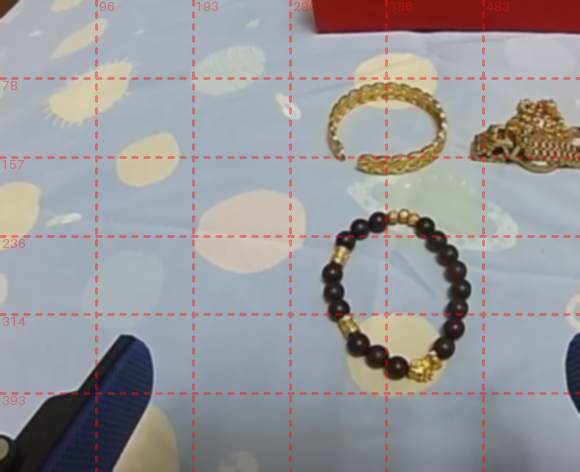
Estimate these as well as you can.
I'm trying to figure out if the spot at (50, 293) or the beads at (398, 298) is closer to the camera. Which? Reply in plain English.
Going with the beads at (398, 298).
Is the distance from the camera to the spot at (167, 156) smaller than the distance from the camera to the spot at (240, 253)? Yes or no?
no
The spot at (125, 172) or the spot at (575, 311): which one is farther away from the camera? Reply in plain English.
The spot at (125, 172), by depth.
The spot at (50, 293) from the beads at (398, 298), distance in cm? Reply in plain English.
Roughly 15.6 centimetres.
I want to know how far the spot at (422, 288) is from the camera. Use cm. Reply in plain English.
Depth: 18.8 centimetres.
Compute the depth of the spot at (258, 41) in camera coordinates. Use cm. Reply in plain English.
The spot at (258, 41) sits about 31.0 centimetres away.
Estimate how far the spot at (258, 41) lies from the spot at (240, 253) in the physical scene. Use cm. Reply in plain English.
Just about 16.0 centimetres.
